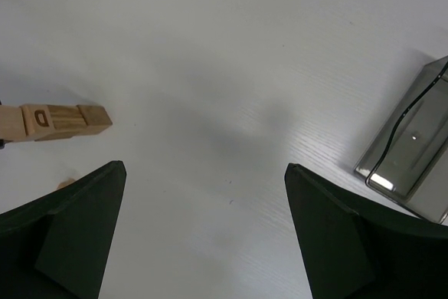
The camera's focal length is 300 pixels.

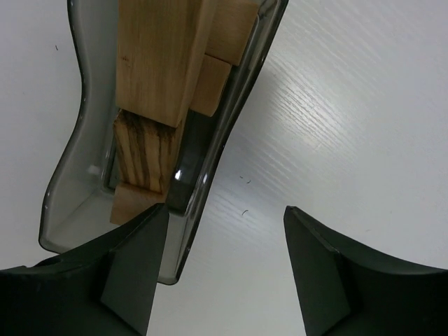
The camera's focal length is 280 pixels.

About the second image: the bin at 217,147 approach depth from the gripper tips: 0.058 m
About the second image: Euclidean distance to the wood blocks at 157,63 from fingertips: 0.081 m
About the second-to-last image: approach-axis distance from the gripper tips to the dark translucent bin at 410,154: 0.121 m
